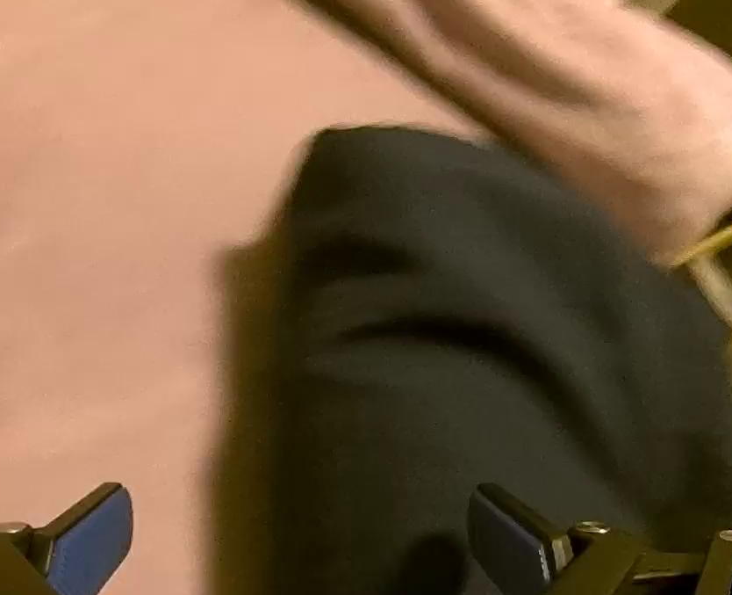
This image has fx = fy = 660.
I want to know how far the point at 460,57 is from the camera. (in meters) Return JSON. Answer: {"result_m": 0.596}
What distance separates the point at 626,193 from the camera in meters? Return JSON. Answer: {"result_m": 0.652}
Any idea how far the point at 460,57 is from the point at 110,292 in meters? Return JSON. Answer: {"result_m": 0.460}
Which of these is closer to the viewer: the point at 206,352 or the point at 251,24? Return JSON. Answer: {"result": "point at 206,352"}
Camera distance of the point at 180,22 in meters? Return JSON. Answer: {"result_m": 0.426}
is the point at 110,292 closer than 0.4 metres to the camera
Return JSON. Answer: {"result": true}
